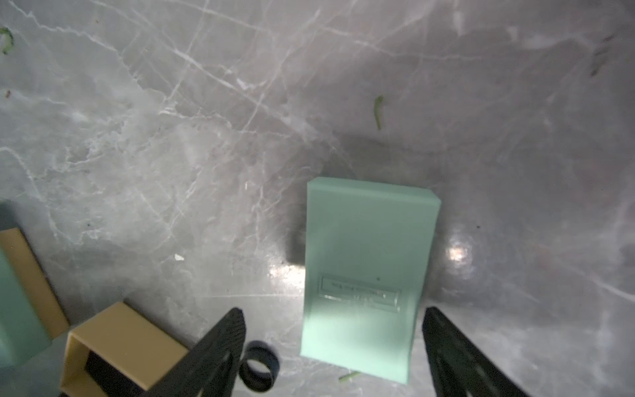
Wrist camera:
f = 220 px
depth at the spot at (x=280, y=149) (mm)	104
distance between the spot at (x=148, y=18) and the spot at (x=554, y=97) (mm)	174
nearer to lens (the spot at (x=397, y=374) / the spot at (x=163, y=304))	spot at (x=397, y=374)
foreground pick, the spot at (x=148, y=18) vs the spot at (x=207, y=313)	spot at (x=148, y=18)
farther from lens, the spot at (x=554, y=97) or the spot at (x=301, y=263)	spot at (x=301, y=263)
